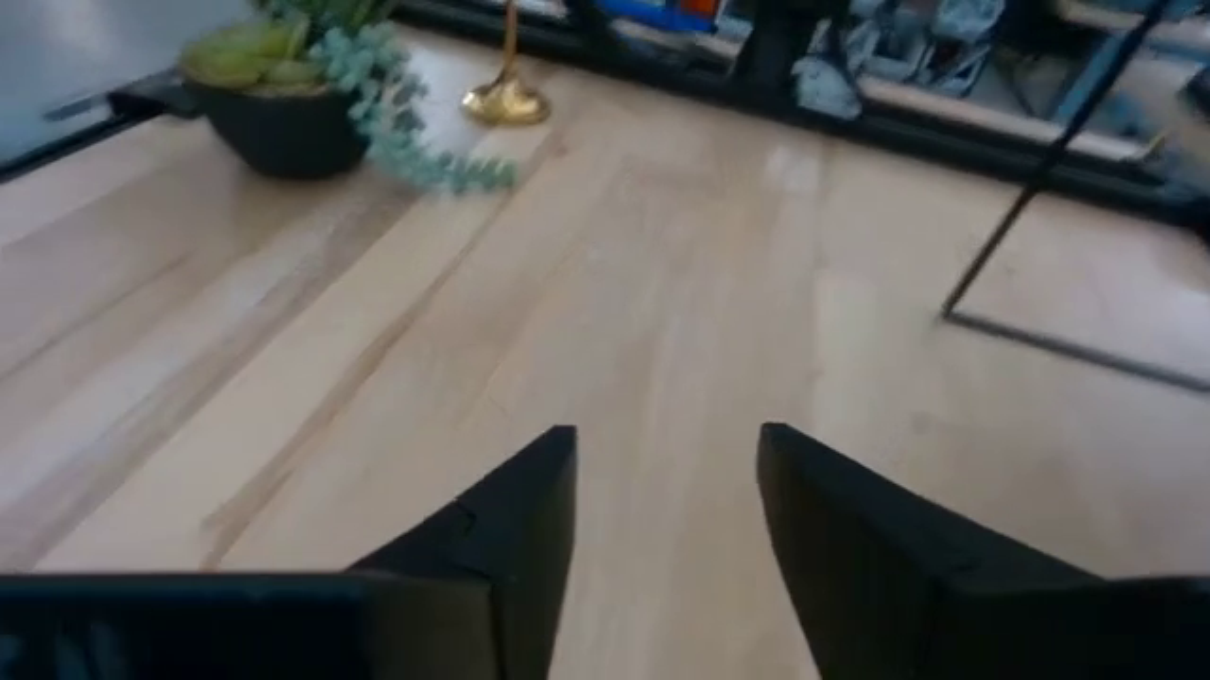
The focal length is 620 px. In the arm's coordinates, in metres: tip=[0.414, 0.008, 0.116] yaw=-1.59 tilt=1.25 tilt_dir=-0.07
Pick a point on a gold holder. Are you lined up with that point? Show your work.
Gold holder: pixel (501, 102)
Spot straight below the gripper: below the image
Gap right in the image ≈ -0.082 m
Gap up in the image ≈ 0.395 m
Image right, in the arm's axes = (cos(yaw), sin(yaw)) = (cos(-1.59), sin(-1.59)) = (-0.019, -1.000)
Image up, in the arm's axes = (-sin(yaw), cos(yaw)) = (1.000, -0.019)
Move = gap right × image right + gap up × image up = -0.082 × (-0.019, -1.000) + 0.395 × (1.000, -0.019) = (0.397, 0.074) m
Target = tip + move = (0.414, 0.008) + (0.397, 0.074) = (0.811, 0.082) m
Length of the move = √(0.397² + 0.074²) = 0.404 m
Lined up (within 0.02 m)? 0.404 ≥ 0.02, so no
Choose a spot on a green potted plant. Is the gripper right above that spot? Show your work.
Green potted plant: pixel (305, 85)
Spot straight below the gripper: below the image
Gap right in the image ≈ -0.164 m
Gap up in the image ≈ 0.254 m
Image right, in the arm's axes = (cos(yaw), sin(yaw)) = (cos(-1.59), sin(-1.59)) = (-0.019, -1.000)
Image up, in the arm's axes = (-sin(yaw), cos(yaw)) = (1.000, -0.019)
Move = gap right × image right + gap up × image up = -0.164 × (-0.019, -1.000) + 0.254 × (1.000, -0.019) = (0.257, 0.159) m
Target = tip + move = (0.414, 0.008) + (0.257, 0.159) = (0.671, 0.167) m
Length of the move = √(0.257² + 0.159²) = 0.302 m
Lined up (within 0.02 m)? 0.302 ≥ 0.02, so no
